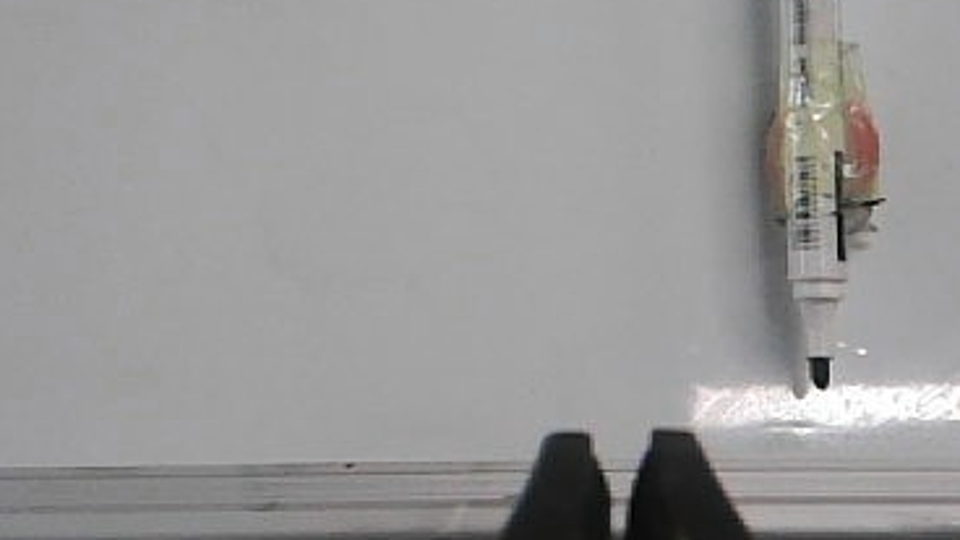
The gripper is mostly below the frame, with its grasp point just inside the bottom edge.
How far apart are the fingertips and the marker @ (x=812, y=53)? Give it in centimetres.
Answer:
~22.4 cm
